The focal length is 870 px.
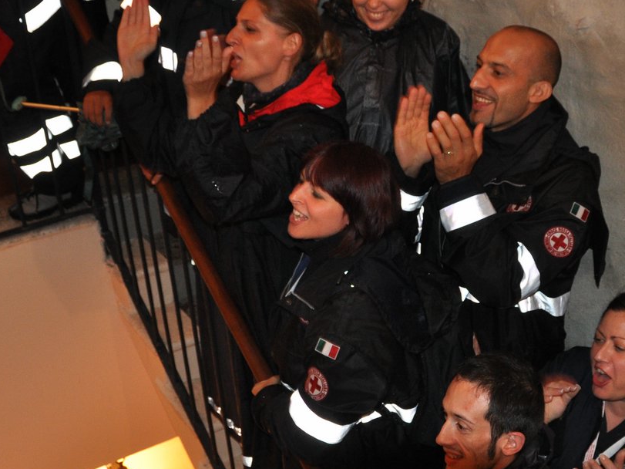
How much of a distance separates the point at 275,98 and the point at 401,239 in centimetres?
60

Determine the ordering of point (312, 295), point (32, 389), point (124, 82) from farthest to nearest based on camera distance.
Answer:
point (32, 389) → point (124, 82) → point (312, 295)

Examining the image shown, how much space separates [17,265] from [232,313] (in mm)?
1960

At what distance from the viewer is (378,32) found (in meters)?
2.61

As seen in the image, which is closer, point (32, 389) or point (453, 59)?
point (453, 59)

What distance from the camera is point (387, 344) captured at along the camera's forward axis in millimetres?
1975

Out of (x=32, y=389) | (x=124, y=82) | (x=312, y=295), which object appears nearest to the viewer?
(x=312, y=295)

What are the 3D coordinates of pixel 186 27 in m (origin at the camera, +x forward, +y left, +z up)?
(2.92, 0.40, 0.67)

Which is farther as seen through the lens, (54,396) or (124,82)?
(54,396)

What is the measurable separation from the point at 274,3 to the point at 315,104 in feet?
0.97

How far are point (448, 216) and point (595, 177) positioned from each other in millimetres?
421

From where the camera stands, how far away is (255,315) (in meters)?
2.61

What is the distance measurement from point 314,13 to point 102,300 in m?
2.08

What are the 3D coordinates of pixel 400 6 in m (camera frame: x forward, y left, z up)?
(2.59, -0.26, 0.67)

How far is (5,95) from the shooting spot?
3675 millimetres

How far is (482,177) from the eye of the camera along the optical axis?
7.88 ft

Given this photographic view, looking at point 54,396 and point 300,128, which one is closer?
point 300,128

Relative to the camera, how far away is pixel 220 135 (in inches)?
90.9

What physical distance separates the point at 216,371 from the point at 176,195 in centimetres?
56

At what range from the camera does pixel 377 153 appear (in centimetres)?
214

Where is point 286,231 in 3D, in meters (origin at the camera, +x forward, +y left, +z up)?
(2.49, 0.07, 0.01)

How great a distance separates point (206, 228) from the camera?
289cm

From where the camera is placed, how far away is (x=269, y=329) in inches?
99.6
